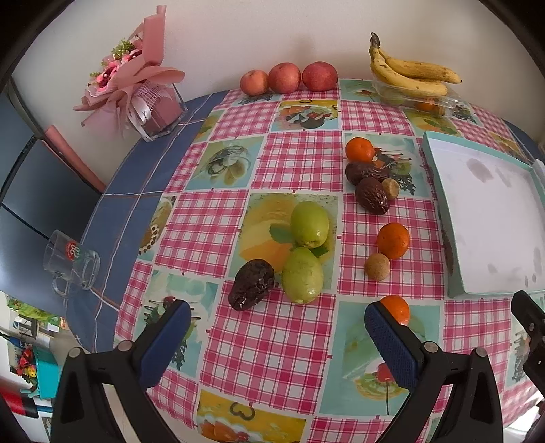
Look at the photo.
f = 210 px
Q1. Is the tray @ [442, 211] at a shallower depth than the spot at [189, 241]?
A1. Yes

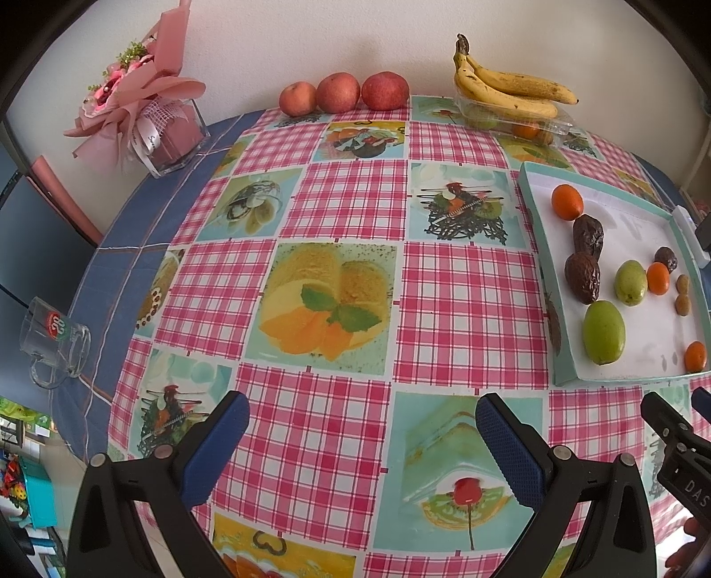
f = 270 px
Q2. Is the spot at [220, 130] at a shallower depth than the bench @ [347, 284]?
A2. No

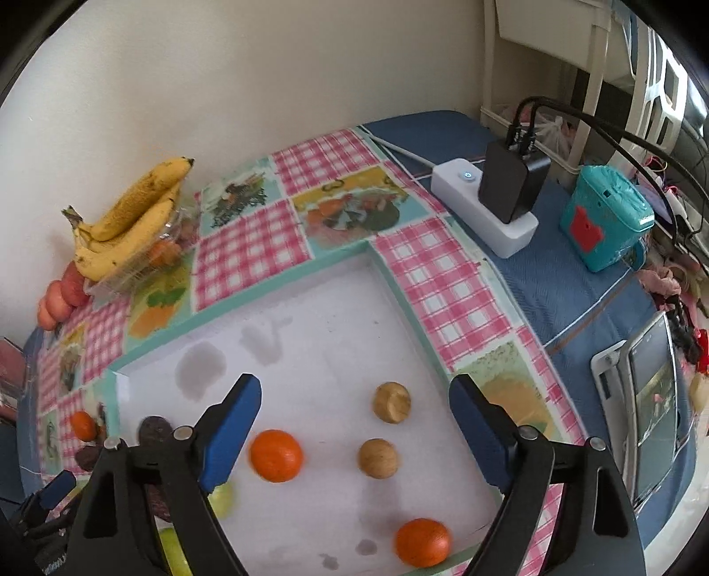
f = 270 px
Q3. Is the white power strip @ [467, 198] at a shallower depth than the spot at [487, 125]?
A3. Yes

